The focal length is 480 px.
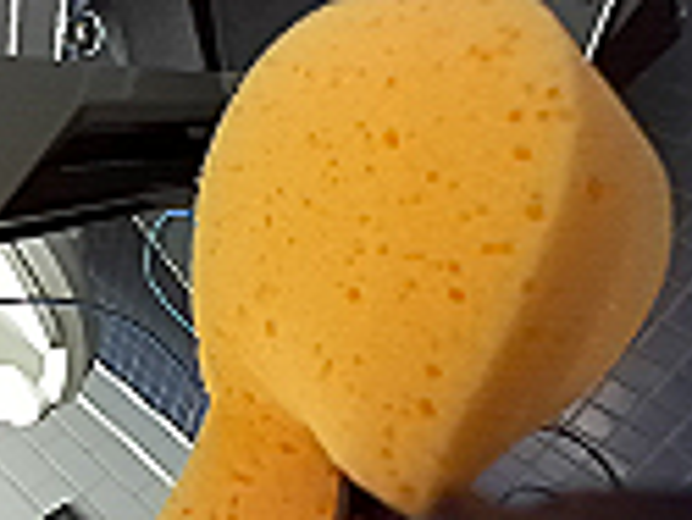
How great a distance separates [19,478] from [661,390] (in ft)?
3.999

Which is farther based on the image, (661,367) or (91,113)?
(661,367)

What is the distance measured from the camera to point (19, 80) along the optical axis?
8.97 inches

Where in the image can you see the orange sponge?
(417, 251)

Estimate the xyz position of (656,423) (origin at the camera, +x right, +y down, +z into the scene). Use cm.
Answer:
(44.0, 23.3, 72.6)

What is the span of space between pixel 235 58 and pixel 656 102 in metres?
0.515

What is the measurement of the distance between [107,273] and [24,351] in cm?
42.7

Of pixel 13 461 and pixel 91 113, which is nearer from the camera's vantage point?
pixel 91 113

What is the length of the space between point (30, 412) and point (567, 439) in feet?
2.694

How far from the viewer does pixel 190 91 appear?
0.325m

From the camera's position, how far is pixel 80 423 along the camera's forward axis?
113.9 centimetres

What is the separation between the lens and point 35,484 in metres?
0.987

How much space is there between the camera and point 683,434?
0.714m

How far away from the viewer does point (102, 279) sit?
3.876 feet

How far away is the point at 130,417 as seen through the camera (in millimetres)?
1205

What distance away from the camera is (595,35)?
15.11 inches

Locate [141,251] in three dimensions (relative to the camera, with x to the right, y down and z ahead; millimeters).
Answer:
(-473, -19, 1078)

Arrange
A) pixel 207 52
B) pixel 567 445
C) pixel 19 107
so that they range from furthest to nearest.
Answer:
1. pixel 567 445
2. pixel 207 52
3. pixel 19 107
